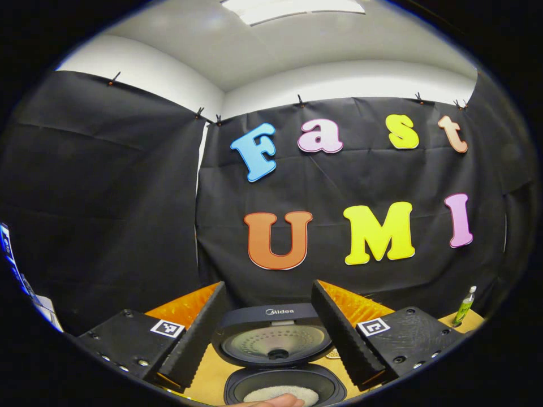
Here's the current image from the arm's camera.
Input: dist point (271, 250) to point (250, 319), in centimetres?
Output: ~55.5 cm
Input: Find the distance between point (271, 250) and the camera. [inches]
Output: ~28.5 in
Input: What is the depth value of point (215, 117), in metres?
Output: ~1.095 m
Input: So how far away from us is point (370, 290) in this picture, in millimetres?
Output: ~568 mm
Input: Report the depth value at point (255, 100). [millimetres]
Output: ~1192 mm
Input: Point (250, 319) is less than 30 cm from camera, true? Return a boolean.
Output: true
